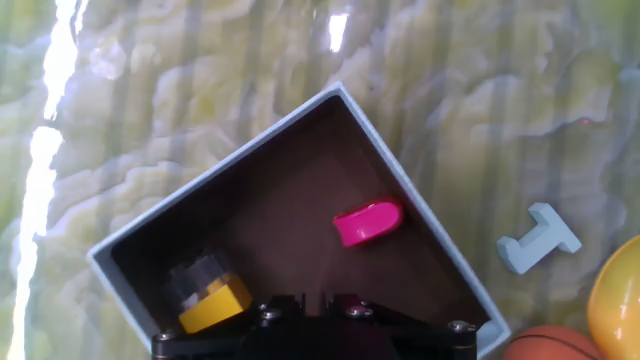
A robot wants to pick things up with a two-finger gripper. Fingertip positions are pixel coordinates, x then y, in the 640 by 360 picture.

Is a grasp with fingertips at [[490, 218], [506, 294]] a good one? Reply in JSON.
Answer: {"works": false, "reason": "blocked"}

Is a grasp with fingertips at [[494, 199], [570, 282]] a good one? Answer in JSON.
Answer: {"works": true}

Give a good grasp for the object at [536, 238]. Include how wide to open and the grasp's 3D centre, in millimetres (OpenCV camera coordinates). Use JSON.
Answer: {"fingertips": [[509, 210], [546, 263]], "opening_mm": 41, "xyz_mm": [126, 38, 279]}

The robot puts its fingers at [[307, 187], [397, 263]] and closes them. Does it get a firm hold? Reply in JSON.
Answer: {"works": true}

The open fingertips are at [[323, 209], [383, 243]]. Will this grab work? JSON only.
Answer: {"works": true}

